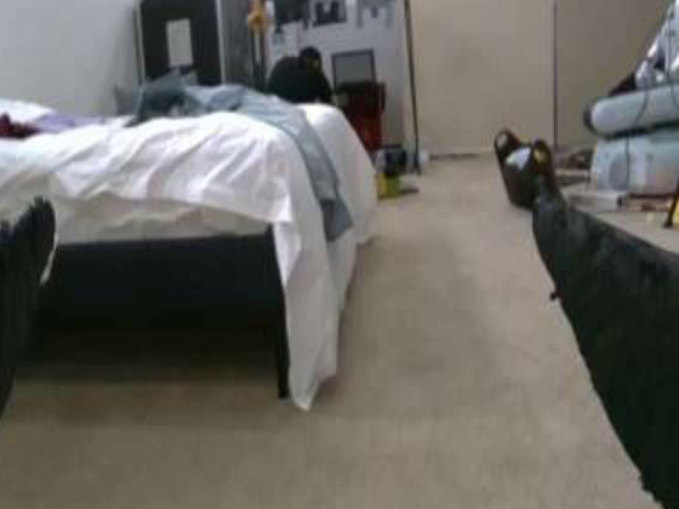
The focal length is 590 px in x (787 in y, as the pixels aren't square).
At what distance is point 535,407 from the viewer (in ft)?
4.923

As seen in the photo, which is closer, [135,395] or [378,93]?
[135,395]

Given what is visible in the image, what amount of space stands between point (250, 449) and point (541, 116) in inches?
200.28

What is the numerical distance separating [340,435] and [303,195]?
452mm

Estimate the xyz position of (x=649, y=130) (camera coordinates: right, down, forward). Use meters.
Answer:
(1.702, -0.529, 3.568)

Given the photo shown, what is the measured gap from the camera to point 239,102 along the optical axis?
6.132ft

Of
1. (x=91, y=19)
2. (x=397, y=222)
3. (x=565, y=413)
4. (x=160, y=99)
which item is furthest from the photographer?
(x=91, y=19)

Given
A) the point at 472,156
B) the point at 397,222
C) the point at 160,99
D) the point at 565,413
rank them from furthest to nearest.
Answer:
1. the point at 472,156
2. the point at 397,222
3. the point at 160,99
4. the point at 565,413

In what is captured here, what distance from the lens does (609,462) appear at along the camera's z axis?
1297mm

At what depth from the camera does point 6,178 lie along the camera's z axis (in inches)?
61.41

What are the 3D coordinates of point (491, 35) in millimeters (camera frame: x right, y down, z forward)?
(1390, -1544, 5731)

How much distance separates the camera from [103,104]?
4432mm

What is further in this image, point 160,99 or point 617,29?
point 617,29

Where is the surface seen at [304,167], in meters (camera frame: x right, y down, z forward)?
(-0.098, -0.177, 1.591)

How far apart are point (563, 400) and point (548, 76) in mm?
4716

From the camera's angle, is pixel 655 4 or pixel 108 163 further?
pixel 655 4

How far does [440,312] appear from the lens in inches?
82.30

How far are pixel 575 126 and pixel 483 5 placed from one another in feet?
3.922

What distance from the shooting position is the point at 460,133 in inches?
230.76

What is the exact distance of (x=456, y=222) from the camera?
3322 millimetres

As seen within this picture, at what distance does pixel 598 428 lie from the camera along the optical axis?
4.619 ft

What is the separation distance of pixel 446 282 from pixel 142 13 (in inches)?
154.37

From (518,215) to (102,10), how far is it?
11.058 ft
